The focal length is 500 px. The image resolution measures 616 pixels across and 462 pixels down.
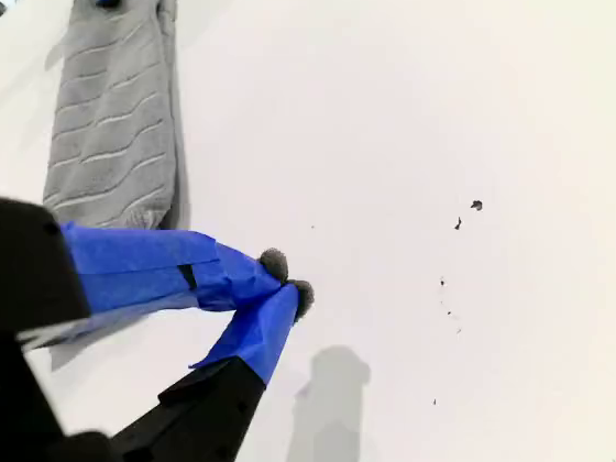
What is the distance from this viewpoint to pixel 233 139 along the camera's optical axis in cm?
24.9

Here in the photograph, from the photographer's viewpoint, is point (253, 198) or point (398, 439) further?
point (253, 198)

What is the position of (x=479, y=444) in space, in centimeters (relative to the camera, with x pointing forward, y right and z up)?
(13.0, 4.5, -5.7)

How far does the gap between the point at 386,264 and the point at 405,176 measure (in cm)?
3.4

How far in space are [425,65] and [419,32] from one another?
0.063 ft

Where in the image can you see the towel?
(117,129)

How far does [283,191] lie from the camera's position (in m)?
0.212

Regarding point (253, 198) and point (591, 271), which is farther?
point (253, 198)

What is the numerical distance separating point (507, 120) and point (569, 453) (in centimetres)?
10.2

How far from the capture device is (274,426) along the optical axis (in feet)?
0.550

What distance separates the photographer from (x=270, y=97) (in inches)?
9.75

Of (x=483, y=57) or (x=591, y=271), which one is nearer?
(x=591, y=271)

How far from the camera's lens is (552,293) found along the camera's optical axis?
13.4 cm

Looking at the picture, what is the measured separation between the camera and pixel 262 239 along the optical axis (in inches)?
8.11

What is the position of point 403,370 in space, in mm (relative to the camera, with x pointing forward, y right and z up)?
(150, 29, -43)

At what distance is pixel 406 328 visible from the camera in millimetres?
155

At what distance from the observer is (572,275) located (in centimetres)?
13.3

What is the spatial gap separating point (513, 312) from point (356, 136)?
9.6 cm
